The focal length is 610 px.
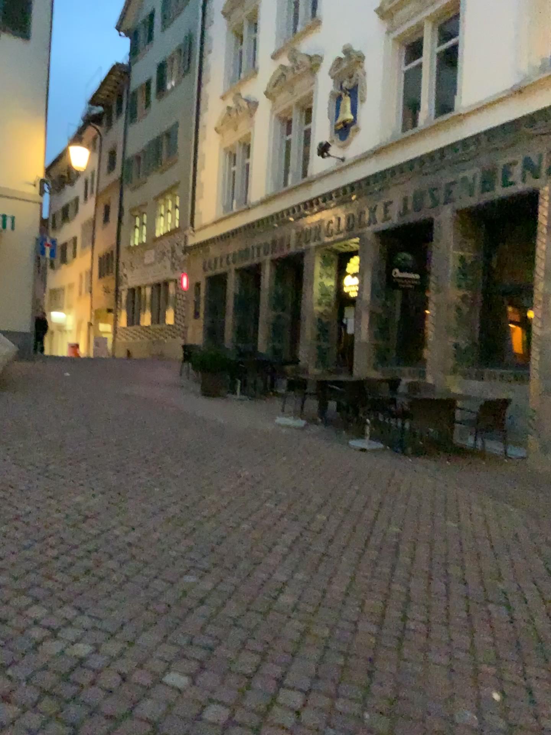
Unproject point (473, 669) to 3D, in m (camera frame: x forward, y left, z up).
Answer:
(2.62, -0.86, -1.34)

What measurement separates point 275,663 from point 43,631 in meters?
0.96

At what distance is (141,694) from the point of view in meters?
2.17

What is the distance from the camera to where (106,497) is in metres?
4.28

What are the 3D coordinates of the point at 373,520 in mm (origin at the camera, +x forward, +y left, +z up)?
(4688, -764, -1239)

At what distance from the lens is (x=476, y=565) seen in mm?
3910

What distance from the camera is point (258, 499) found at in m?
4.79

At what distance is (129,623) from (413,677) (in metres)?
1.23

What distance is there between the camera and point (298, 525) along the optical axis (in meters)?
4.32

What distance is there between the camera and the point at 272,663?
249 centimetres

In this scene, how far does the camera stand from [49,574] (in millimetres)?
3012

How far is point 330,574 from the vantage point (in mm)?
3498

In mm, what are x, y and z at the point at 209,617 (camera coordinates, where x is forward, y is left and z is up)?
(2795, 299, -1189)

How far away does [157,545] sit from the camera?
3559 mm
